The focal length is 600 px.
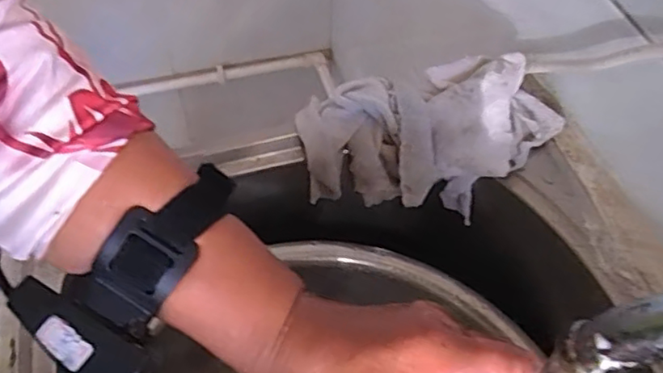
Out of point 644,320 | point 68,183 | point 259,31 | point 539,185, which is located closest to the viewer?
point 644,320

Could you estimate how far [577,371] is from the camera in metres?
0.182

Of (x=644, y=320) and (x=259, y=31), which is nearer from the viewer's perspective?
(x=644, y=320)

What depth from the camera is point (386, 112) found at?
18.00 inches

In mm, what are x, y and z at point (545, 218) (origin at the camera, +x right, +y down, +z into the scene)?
(158, 24, 442)

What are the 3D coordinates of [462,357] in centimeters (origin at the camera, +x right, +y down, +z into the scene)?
(5.5, 7.1, 25.0)

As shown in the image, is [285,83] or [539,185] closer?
[539,185]

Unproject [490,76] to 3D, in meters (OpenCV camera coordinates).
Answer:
(0.122, -0.085, 0.460)

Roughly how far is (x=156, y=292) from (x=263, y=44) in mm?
1013

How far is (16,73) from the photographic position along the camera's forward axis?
24.0 cm

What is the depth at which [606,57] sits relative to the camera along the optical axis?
0.381m

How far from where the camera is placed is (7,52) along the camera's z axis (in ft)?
0.780

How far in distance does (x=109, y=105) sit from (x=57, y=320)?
0.097 metres

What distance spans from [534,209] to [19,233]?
1.129ft

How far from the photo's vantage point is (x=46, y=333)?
0.859 ft

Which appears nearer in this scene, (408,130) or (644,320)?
(644,320)

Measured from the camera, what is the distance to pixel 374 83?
47.0 cm

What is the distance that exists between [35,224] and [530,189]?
34.0 cm

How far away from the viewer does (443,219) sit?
520mm

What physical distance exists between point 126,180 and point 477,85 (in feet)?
0.964

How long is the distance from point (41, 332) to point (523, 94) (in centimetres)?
37.8

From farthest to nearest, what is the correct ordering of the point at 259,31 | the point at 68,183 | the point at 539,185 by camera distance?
the point at 259,31 → the point at 539,185 → the point at 68,183

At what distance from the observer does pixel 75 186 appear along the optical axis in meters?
0.248
